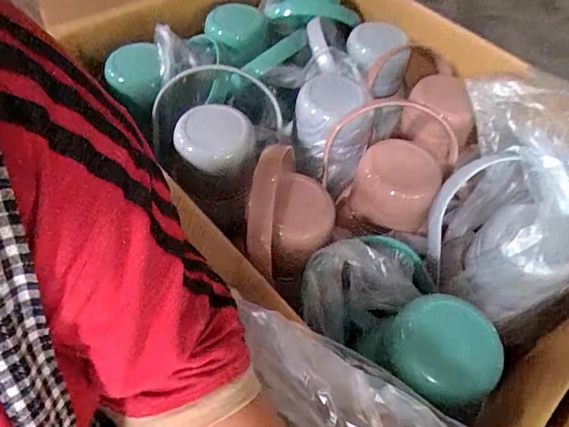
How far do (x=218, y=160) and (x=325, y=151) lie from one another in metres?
0.152

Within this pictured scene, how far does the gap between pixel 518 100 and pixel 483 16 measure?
0.863m

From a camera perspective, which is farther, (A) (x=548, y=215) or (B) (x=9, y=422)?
(A) (x=548, y=215)

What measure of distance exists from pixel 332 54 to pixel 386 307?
371 mm

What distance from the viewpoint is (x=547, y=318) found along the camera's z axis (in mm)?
485

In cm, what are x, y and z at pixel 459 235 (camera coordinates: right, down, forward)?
(22.9, 2.9, 57.3)

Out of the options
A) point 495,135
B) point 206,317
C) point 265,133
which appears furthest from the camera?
point 265,133

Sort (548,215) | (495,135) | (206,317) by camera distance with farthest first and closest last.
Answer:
(495,135)
(548,215)
(206,317)

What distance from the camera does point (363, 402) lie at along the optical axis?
293mm

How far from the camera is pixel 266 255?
17.78 inches

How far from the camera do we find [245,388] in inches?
11.22

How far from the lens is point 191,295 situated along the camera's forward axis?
29.5 centimetres

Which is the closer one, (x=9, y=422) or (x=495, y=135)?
(x=9, y=422)

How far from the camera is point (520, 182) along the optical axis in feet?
1.729

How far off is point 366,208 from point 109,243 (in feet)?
1.307

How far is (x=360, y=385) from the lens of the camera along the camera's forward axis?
296 mm

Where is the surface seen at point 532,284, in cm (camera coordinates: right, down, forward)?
(25.7, 7.4, 45.5)

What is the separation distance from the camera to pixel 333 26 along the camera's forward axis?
0.723 m

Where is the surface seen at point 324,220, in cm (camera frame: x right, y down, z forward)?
(4.3, 0.8, 47.2)

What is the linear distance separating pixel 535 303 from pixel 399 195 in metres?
0.183

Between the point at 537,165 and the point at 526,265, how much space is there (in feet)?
0.408

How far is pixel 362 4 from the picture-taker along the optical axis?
76.6cm

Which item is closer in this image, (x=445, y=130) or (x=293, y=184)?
(x=293, y=184)
